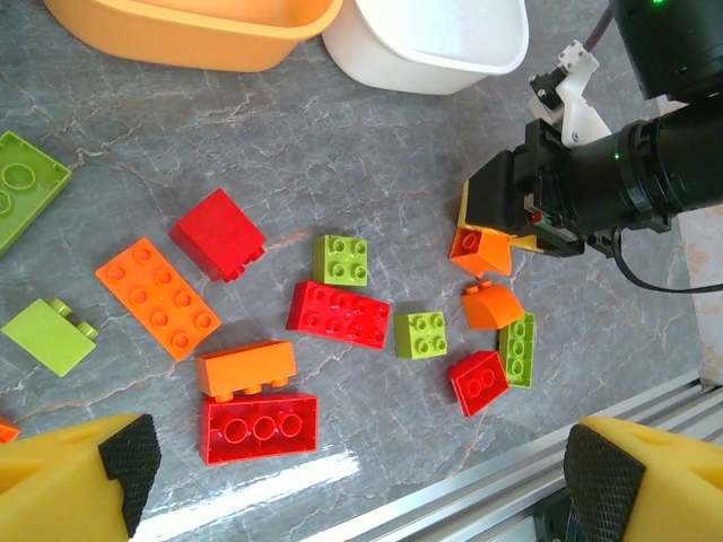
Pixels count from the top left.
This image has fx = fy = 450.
Prompt: Measuring horizontal pixel position from the image's left edge, is the red lego at column 257, row 427 farther from that edge than the orange lego at column 480, row 250?
Response: no

Prompt: If I exchange the positions of the orange lego at column 480, row 250 and the red lego at column 257, row 427, which way does the red lego at column 257, row 427 travel in this photo, right or left?
Response: right

